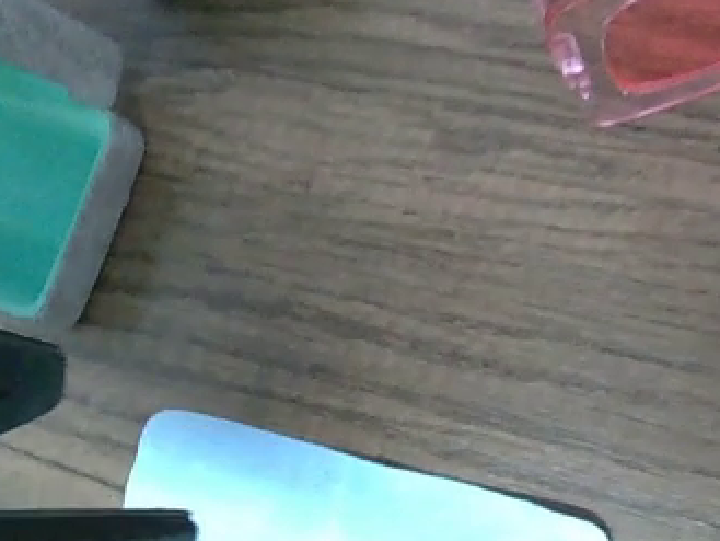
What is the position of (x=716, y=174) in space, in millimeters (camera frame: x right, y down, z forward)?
(84, -23, 197)

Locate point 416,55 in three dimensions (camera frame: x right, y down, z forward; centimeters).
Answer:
(1.6, -5.7, 23.6)

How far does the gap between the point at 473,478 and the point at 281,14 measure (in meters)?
0.143

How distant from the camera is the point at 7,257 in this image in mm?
267

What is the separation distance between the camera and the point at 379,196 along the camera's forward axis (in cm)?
23.2

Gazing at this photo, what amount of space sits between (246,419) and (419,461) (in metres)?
0.051

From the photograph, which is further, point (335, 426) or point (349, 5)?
point (349, 5)

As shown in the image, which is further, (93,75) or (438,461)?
(93,75)

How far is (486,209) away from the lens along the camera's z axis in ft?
0.717

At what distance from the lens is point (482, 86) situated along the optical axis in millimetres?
226

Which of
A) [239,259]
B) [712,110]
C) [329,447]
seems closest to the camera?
[712,110]

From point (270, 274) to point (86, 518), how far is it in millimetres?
104

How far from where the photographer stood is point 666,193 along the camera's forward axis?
0.658 feet

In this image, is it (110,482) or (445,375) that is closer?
(445,375)

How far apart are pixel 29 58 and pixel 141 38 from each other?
0.201ft

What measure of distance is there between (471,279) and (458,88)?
5.1cm

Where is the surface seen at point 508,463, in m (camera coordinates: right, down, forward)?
(0.036, 0.047, 0.202)

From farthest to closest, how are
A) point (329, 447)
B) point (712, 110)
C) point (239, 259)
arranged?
1. point (239, 259)
2. point (329, 447)
3. point (712, 110)

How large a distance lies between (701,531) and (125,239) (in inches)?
7.08

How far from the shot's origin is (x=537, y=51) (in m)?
0.222

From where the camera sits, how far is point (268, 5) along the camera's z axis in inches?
10.21

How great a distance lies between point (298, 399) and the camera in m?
0.229

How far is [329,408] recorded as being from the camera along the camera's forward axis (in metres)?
0.225
